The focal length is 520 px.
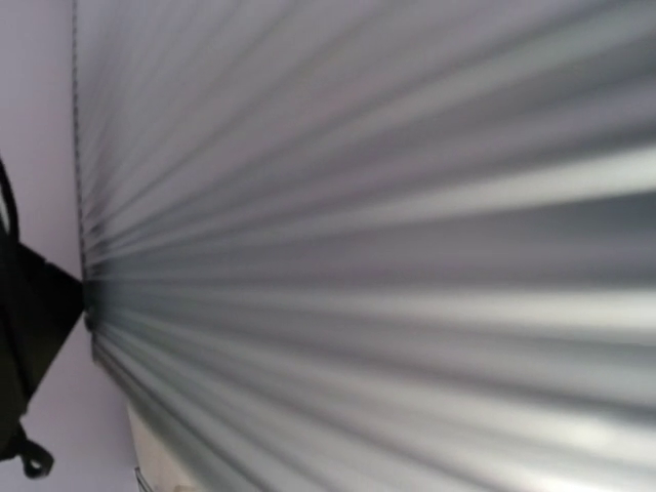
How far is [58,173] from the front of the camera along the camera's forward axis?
0.662 m

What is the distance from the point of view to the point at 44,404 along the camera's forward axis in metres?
0.585

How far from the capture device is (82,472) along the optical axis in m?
0.596

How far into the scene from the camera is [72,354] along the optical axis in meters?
0.611

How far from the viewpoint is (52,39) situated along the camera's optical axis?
67.1 cm

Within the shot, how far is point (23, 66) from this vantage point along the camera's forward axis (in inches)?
25.47

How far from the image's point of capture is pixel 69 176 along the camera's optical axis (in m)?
0.669

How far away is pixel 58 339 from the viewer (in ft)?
0.471

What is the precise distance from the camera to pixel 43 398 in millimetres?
585

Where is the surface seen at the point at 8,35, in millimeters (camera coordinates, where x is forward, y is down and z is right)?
(639, -297, -442)
